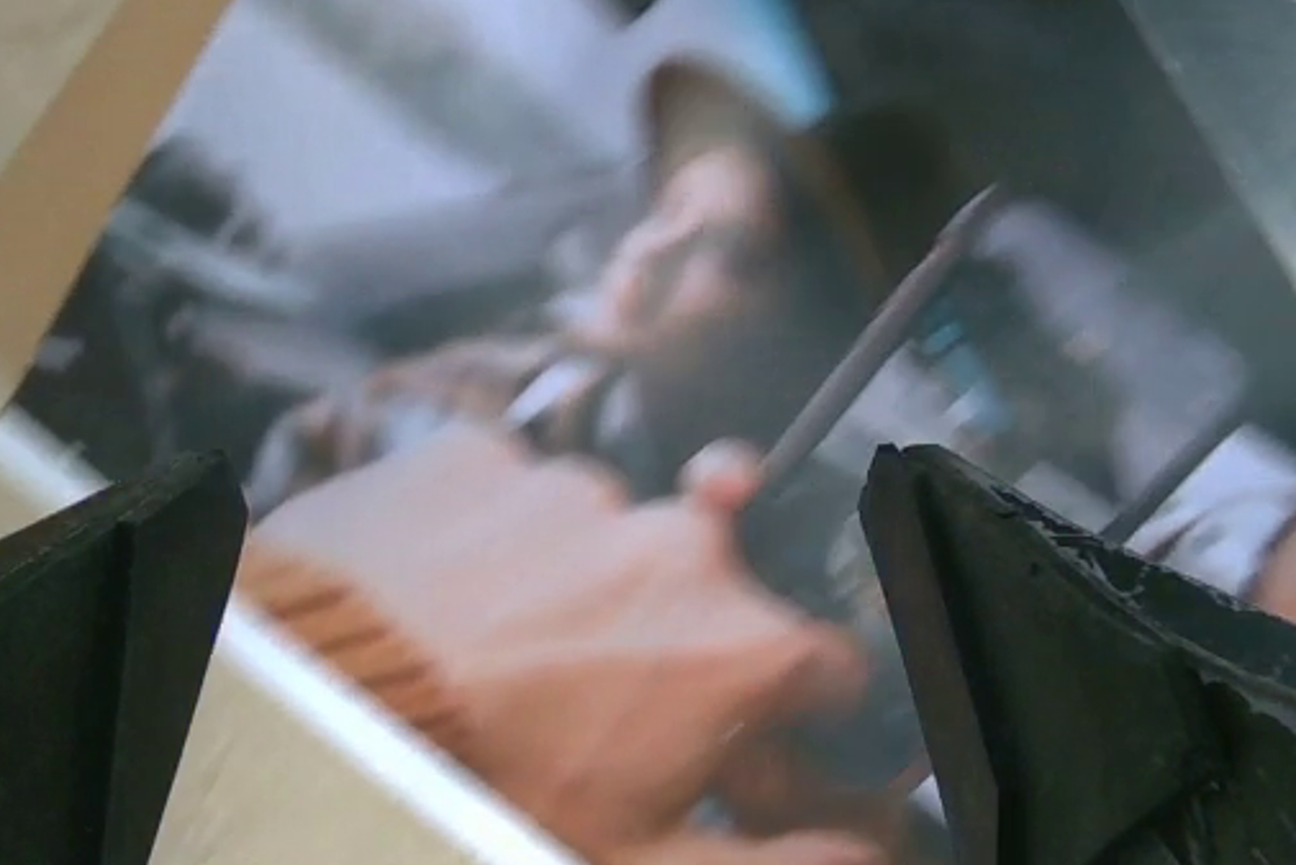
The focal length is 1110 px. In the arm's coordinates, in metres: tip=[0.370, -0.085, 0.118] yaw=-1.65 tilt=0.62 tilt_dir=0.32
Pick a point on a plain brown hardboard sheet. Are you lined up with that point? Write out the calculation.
Plain brown hardboard sheet: at (6, 273)
Where the gripper would land if lowered straight down: (697, 286)
Gap right in the image ≈ -0.180 m
Gap up in the image ≈ -0.010 m
Image right, in the arm's axes = (cos(yaw), sin(yaw)) = (cos(-1.65), sin(-1.65)) = (-0.079, -0.997)
Image up, in the arm's axes = (-sin(yaw), cos(yaw)) = (0.997, -0.079)
Move = gap right × image right + gap up × image up = -0.180 × (-0.079, -0.997) + (-0.010) × (0.997, -0.079) = (0.004, 0.180) m
Goal = tip + move = (0.370, -0.085) + (0.004, 0.180) = (0.374, 0.095) m
Distance to move = √(0.004² + 0.180²) = 0.180 m
Lined up (within 0.02 m)? 0.180 ≥ 0.02, so no
